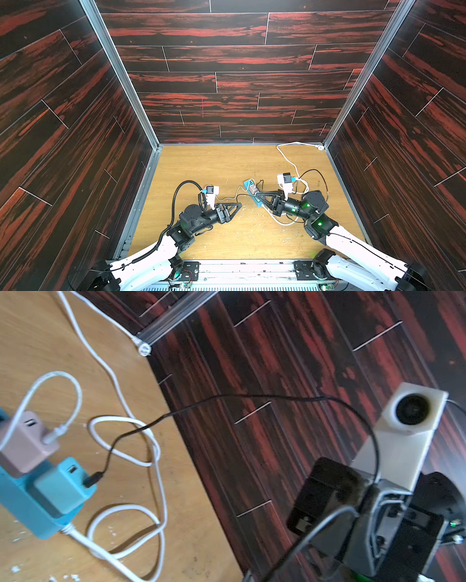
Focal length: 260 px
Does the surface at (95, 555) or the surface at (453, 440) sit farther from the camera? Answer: The surface at (453, 440) is the more distant one.
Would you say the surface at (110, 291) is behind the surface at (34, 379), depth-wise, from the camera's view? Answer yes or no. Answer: Yes.
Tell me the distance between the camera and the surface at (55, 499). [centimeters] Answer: Roughly 22.8 cm from the viewpoint.
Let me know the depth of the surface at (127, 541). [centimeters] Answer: Close to 35.1 cm.
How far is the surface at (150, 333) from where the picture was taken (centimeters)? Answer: Close to 83.4 cm.
